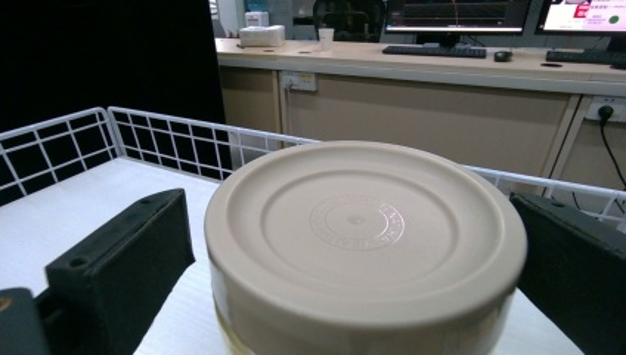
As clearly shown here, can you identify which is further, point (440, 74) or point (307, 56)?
point (307, 56)

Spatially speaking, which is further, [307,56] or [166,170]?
[307,56]

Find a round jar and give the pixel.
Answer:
(365, 250)

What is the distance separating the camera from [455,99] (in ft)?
4.112

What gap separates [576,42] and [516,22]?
0.397 m

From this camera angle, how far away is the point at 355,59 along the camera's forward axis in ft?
4.393

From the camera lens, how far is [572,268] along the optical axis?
7.0 cm

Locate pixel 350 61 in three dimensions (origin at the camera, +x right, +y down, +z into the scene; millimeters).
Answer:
(160, -485, 1343)

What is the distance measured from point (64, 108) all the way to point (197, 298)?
0.993 m

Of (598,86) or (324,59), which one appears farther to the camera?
(324,59)

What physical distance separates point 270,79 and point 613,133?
1.352m

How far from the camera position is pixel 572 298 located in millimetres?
71

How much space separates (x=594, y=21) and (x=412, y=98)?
2.491 ft

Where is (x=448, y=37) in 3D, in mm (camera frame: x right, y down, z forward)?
(644, -662, 1516)

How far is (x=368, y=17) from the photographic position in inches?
81.49

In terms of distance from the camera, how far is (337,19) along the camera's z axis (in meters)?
2.152

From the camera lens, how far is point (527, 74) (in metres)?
1.106

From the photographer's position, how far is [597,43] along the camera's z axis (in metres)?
1.419
